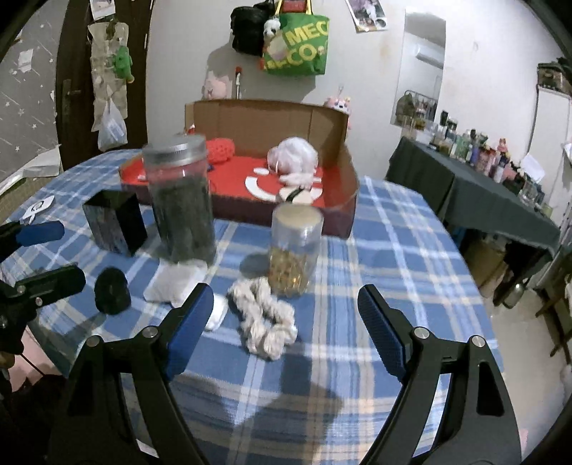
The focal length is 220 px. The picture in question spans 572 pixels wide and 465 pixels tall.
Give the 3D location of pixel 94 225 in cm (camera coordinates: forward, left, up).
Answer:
(19.2, 22.9, 0.3)

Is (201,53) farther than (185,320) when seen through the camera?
Yes

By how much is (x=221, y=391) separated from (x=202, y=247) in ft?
0.427

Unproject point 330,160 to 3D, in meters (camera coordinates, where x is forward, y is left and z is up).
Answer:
(0.472, -0.104, 0.151)

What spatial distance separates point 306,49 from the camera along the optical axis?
2.701 feet

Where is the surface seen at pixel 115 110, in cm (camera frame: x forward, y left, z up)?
(90.1, 102.2, 71.2)

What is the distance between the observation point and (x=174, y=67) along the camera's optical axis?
43.49 inches

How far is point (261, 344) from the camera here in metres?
0.141

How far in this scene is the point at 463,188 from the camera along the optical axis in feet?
1.983

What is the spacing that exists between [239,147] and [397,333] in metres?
0.500

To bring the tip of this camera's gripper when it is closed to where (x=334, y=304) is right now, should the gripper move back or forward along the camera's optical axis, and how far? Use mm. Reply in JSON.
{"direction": "forward", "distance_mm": 64}

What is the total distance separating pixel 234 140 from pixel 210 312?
1.502ft

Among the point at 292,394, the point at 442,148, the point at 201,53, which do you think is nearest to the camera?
the point at 292,394

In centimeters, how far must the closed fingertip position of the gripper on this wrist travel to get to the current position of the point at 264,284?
5.5

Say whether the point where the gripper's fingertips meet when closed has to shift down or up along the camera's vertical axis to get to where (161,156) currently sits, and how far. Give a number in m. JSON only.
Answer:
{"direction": "up", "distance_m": 0.089}

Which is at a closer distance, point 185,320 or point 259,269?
point 185,320

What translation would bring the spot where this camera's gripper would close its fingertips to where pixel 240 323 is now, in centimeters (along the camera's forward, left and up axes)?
(4.1, 3.8, -4.3)

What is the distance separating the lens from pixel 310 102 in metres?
1.162

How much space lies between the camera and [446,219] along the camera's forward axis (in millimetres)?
685

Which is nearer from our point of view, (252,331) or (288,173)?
(252,331)

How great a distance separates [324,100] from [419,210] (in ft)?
3.450

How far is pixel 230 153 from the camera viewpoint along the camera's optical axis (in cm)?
45.2

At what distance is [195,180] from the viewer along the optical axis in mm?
164

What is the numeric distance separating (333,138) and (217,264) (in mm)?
365

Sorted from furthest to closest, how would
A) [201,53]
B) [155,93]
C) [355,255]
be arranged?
[155,93]
[201,53]
[355,255]

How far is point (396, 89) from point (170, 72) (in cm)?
151.1

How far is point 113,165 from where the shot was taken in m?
0.440
